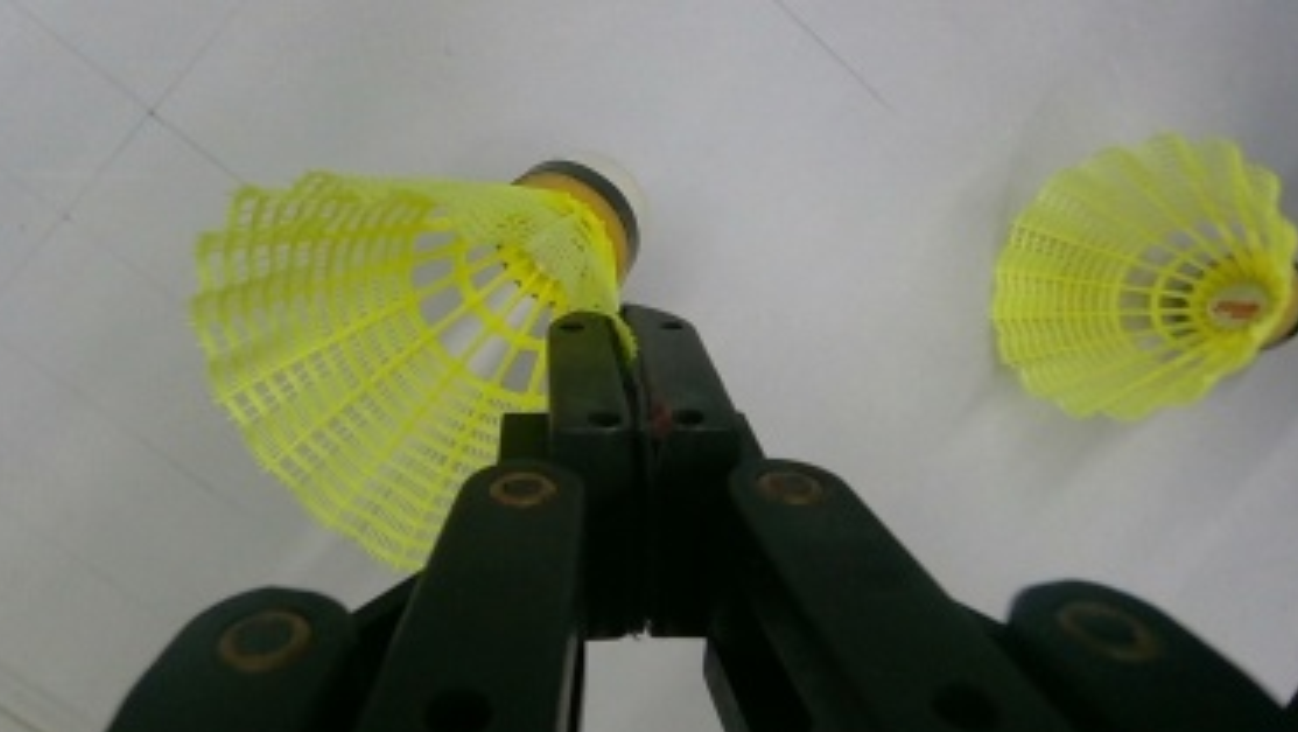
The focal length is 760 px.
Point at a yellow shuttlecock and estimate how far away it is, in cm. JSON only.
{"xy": [1152, 285], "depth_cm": 20.5}
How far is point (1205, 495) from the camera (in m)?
0.22
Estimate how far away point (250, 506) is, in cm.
17.7
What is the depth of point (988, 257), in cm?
20.6
